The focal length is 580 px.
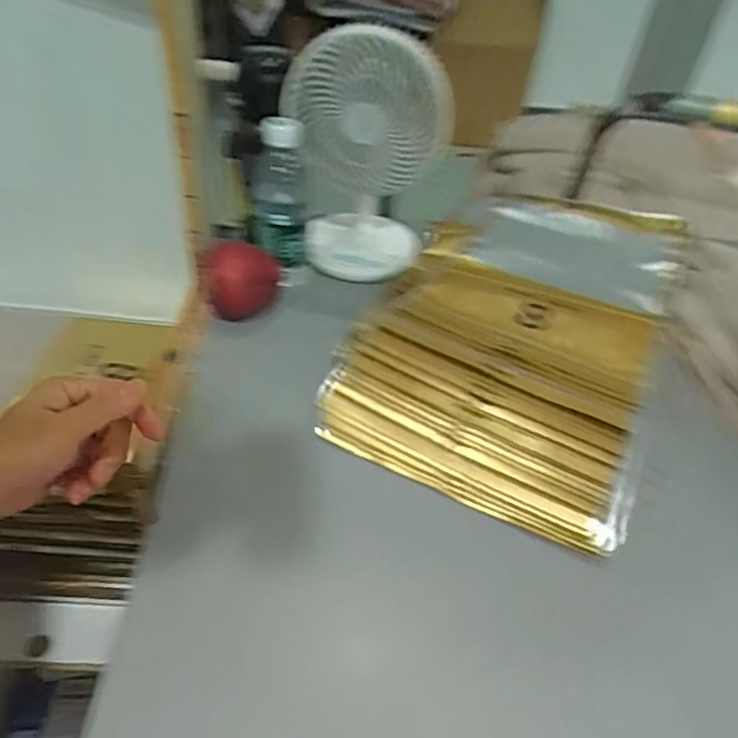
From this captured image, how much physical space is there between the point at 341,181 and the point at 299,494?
34.8 cm

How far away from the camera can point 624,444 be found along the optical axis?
0.478 m

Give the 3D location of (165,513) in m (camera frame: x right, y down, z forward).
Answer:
(-0.159, 0.113, 0.454)

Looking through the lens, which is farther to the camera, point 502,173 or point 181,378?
point 502,173

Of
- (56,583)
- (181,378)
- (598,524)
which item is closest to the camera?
(598,524)

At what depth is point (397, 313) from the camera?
21.83 inches

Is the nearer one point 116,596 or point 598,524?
point 598,524

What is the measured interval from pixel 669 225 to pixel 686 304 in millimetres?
190

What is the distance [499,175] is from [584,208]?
1.723 ft

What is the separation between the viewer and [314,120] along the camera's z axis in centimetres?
59.1

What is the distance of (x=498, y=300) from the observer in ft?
2.022

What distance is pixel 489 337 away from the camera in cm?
55.9

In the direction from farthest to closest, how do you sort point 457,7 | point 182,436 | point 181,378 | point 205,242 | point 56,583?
point 457,7, point 56,583, point 205,242, point 181,378, point 182,436

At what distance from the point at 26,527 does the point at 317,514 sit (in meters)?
0.373

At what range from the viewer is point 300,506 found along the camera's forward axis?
1.531ft

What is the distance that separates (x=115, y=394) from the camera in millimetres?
392

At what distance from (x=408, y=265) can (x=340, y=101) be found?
7.84 inches

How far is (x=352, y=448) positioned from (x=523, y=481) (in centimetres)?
14.2

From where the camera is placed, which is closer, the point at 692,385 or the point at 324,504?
the point at 324,504

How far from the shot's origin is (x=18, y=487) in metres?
0.374

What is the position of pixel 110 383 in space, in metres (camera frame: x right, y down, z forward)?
(-0.175, 0.010, 0.393)

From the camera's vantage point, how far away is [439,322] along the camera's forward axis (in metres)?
0.559

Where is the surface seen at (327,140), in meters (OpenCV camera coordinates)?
(-0.045, -0.247, 0.627)
